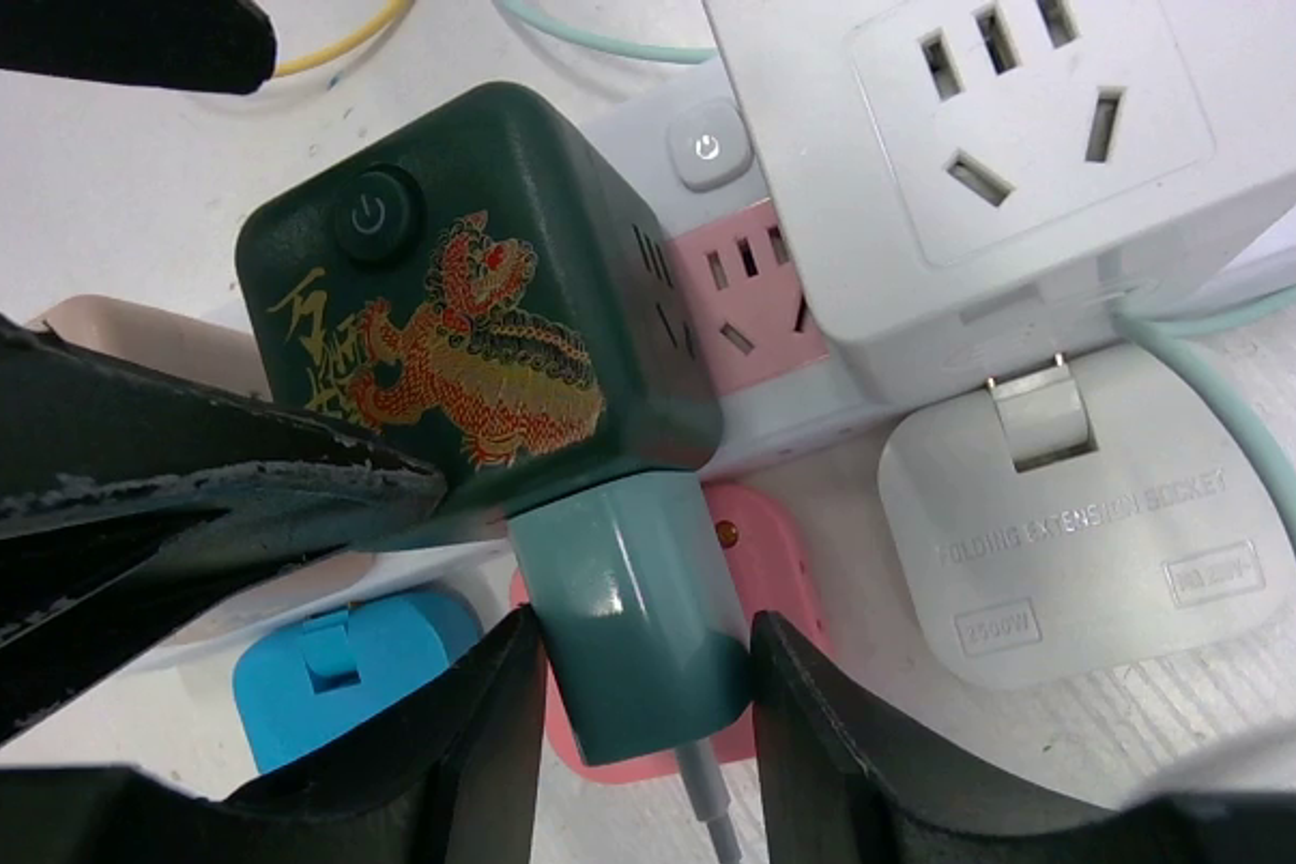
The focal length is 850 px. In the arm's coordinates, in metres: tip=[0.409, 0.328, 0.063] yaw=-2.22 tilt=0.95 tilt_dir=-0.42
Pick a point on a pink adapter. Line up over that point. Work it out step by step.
Pink adapter: pixel (757, 536)
Spot straight below the gripper: (649, 630)
Offset right in the picture ≈ 0.015 m
Offset up in the picture ≈ 0.017 m
Picture right, in the arm's axes = (cos(yaw), sin(yaw)) = (cos(-2.22), sin(-2.22)) = (-0.605, -0.797)
Picture up, in the arm's axes = (-sin(yaw), cos(yaw)) = (0.797, -0.605)
Move = offset right × picture right + offset up × picture up = 0.015 × (-0.605, -0.797) + 0.017 × (0.797, -0.605) = (0.004, -0.022) m
New position = tip + move = (0.409, 0.328) + (0.004, -0.022) = (0.413, 0.306) m
Distance to move = √(0.004² + (-0.022)²) = 0.022 m
Lined up to begin with (within 0.02 m)? 0.022 ≥ 0.02, so no
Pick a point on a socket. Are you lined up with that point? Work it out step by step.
Socket: pixel (733, 267)
Spot straight below the gripper: (649, 630)
Offset right in the picture ≈ 0.012 m
Offset up in the picture ≈ 0.069 m
Picture right, in the arm's axes = (cos(yaw), sin(yaw)) = (cos(-2.22), sin(-2.22)) = (-0.605, -0.797)
Picture up, in the arm's axes = (-sin(yaw), cos(yaw)) = (0.797, -0.605)
Move = offset right × picture right + offset up × picture up = 0.012 × (-0.605, -0.797) + 0.069 × (0.797, -0.605) = (0.048, -0.051) m
New position = tip + move = (0.409, 0.328) + (0.048, -0.051) = (0.457, 0.277) m
Distance to move = √(0.048² + (-0.051)²) = 0.070 m
Lined up (within 0.02 m)? 0.070 ≥ 0.02, so no
